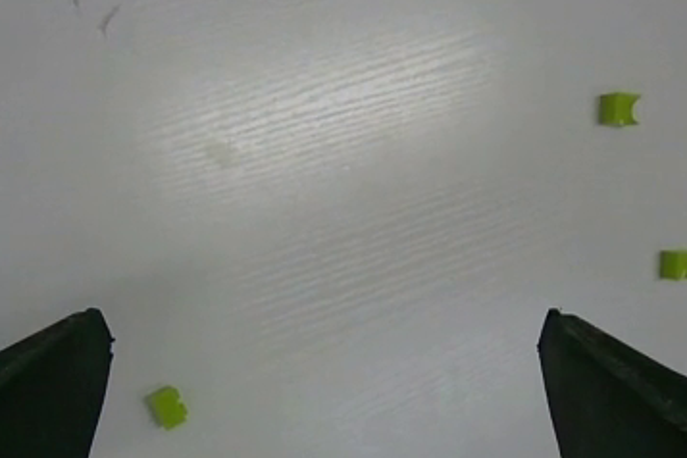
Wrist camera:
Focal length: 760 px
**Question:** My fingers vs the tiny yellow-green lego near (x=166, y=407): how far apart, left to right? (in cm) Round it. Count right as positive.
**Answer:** -7

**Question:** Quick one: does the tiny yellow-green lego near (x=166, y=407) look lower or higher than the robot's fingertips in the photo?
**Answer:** lower

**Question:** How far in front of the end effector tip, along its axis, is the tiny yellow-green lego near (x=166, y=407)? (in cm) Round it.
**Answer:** 7

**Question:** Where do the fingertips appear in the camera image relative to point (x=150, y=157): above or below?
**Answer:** below

